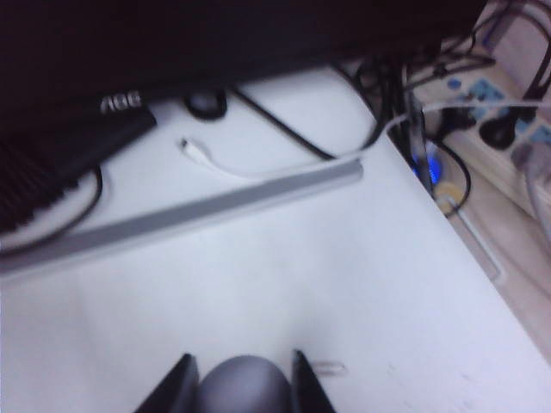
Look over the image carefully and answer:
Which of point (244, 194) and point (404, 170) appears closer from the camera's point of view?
point (244, 194)

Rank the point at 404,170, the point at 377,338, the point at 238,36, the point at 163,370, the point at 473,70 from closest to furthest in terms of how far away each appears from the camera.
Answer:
1. the point at 238,36
2. the point at 163,370
3. the point at 377,338
4. the point at 404,170
5. the point at 473,70

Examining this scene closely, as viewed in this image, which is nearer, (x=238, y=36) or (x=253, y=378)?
(x=253, y=378)

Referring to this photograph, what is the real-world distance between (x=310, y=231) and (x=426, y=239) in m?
0.10

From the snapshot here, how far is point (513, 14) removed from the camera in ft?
1.63

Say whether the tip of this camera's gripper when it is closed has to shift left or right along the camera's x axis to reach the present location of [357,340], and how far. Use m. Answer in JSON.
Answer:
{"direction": "right", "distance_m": 0.062}

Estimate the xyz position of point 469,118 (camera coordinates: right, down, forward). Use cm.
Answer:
(19.8, -9.5, 41.7)

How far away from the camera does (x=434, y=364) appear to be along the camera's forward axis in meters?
0.28

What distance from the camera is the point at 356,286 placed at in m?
0.29

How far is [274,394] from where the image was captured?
0.09 m

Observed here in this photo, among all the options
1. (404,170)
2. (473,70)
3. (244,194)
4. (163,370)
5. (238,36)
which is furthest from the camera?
(473,70)

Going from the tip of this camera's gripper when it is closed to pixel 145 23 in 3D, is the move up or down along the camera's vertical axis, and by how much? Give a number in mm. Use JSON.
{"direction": "up", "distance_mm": 131}

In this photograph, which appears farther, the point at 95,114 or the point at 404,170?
the point at 404,170

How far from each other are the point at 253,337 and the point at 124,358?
8.4cm

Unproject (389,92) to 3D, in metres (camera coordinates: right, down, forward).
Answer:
(0.118, -0.127, 0.433)

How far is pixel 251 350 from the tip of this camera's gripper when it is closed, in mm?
180

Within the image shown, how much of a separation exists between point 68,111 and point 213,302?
0.499ft

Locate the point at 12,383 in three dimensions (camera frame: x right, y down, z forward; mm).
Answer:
(-166, 108, 238)

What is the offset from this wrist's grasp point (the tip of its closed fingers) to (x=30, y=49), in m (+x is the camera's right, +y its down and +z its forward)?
(-0.111, -0.113, 0.092)

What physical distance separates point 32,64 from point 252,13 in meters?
0.12

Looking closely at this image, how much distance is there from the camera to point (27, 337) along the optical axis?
0.825 ft

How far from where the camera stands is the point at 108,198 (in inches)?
11.95

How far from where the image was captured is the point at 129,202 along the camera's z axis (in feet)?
1.00

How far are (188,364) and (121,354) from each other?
0.19 metres

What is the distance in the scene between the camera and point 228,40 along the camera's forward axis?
22.9cm

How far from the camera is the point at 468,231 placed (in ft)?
1.17

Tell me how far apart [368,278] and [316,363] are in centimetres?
7.5
